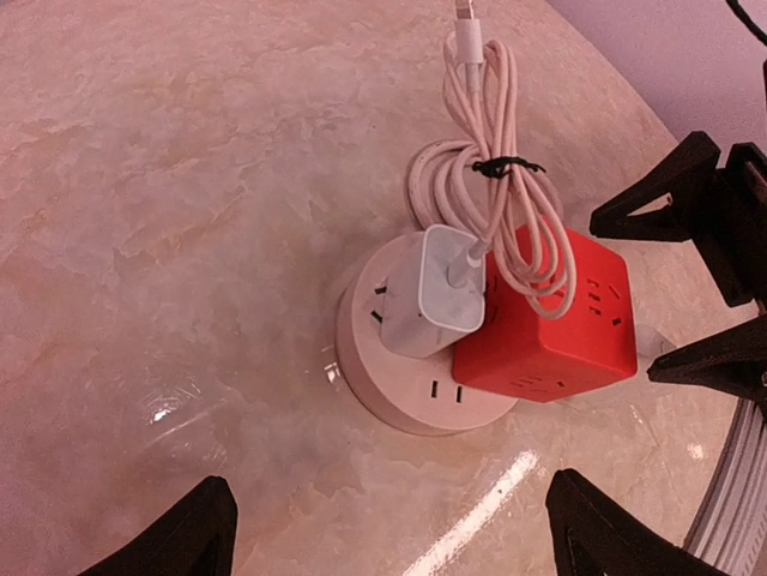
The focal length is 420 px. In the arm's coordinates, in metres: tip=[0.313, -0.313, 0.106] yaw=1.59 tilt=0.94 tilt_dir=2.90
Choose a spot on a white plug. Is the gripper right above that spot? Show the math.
White plug: at (433, 311)
Where the gripper would land: (317, 487)
Offset right in the image ≈ 0.026 m
Offset up in the image ≈ 0.062 m
Image right, in the arm's axes = (cos(yaw), sin(yaw)) = (cos(1.59), sin(1.59)) = (-0.019, 1.000)
Image up, in the arm's axes = (-sin(yaw), cos(yaw)) = (-1.000, -0.019)
Move = offset right × image right + offset up × image up = 0.026 × (-0.019, 1.000) + 0.062 × (-1.000, -0.019) = (-0.062, 0.025) m
New position = tip + move = (0.313, -0.313) + (-0.062, 0.025) = (0.251, -0.288) m
Length of the move = √((-0.062)² + 0.025²) = 0.067 m
Lined up (within 0.02 m)? 0.067 ≥ 0.02, so no
